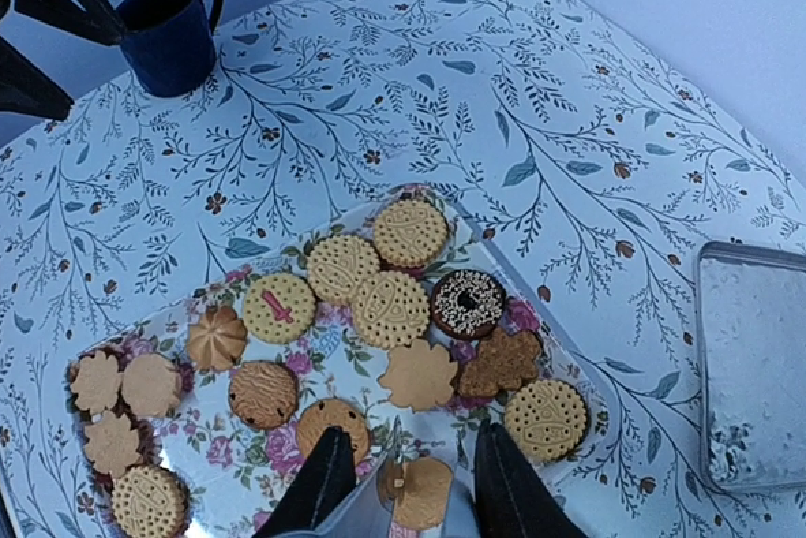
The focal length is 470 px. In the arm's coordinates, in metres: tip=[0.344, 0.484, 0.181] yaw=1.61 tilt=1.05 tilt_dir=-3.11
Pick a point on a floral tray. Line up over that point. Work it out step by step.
Floral tray: at (236, 470)
Going straight down, the gripper lands at: (414, 472)
Error right in the image ≈ -0.102 m
Error up in the image ≈ -0.003 m
Image right, in the arm's axes = (cos(yaw), sin(yaw)) = (cos(1.61), sin(1.61)) = (-0.039, 0.999)
Image up, in the arm's axes = (-sin(yaw), cos(yaw)) = (-0.999, -0.039)
Move = error right * image right + error up * image up = -0.102 * (-0.039, 0.999) + (-0.003) * (-0.999, -0.039) = (0.007, -0.102) m
New position = tip + move = (0.344, 0.484) + (0.007, -0.102) = (0.351, 0.382) m
Length of the move = sqrt(0.007^2 + (-0.102)^2) = 0.102 m
Lined up before the move (within 0.02 m)? 0.102 >= 0.02, so no
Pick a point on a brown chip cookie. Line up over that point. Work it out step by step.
Brown chip cookie: at (263, 388)
Going straight down, the gripper lands at: (414, 472)
Error right in the image ≈ -0.086 m
Error up in the image ≈ 0.046 m
Image right, in the arm's axes = (cos(yaw), sin(yaw)) = (cos(1.61), sin(1.61)) = (-0.039, 0.999)
Image up, in the arm's axes = (-sin(yaw), cos(yaw)) = (-0.999, -0.039)
Move = error right * image right + error up * image up = -0.086 * (-0.039, 0.999) + 0.046 * (-0.999, -0.039) = (-0.043, -0.088) m
New position = tip + move = (0.344, 0.484) + (-0.043, -0.088) = (0.301, 0.396) m
Length of the move = sqrt((-0.043)^2 + (-0.088)^2) = 0.098 m
Lined up before the move (within 0.02 m)? 0.098 >= 0.02, so no
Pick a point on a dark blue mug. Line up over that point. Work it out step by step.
Dark blue mug: at (167, 45)
Going straight down, the gripper lands at: (414, 472)
Error right in the image ≈ -0.206 m
Error up in the image ≈ 0.307 m
Image right, in the arm's axes = (cos(yaw), sin(yaw)) = (cos(1.61), sin(1.61)) = (-0.039, 0.999)
Image up, in the arm's axes = (-sin(yaw), cos(yaw)) = (-0.999, -0.039)
Move = error right * image right + error up * image up = -0.206 * (-0.039, 0.999) + 0.307 * (-0.999, -0.039) = (-0.299, -0.218) m
New position = tip + move = (0.344, 0.484) + (-0.299, -0.218) = (0.045, 0.266) m
Length of the move = sqrt((-0.299)^2 + (-0.218)^2) = 0.370 m
Lined up before the move (within 0.02 m)? 0.370 >= 0.02, so no
